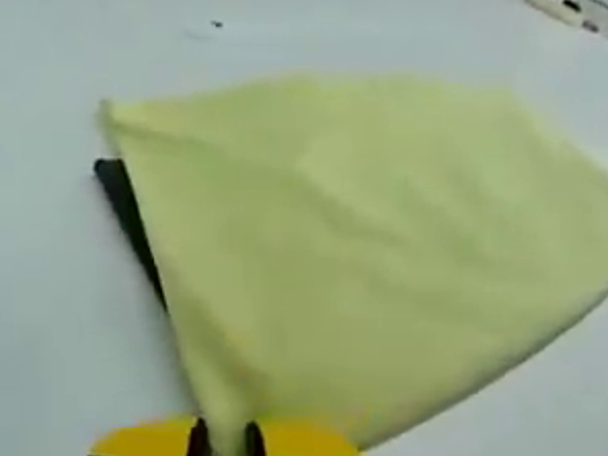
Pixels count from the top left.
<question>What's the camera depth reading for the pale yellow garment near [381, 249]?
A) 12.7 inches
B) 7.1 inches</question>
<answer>B)</answer>
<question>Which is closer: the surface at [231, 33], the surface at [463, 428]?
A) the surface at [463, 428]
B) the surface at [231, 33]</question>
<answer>A)</answer>
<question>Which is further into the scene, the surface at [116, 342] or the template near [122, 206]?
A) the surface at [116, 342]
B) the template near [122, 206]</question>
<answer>B)</answer>
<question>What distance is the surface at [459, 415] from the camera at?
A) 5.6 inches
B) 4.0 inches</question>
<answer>A)</answer>
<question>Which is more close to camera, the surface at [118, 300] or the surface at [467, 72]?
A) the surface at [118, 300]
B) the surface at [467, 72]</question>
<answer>A)</answer>
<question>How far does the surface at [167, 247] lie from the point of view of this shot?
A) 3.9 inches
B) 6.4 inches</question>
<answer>B)</answer>
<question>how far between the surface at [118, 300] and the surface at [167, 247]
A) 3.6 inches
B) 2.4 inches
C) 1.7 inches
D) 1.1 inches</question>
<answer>D)</answer>
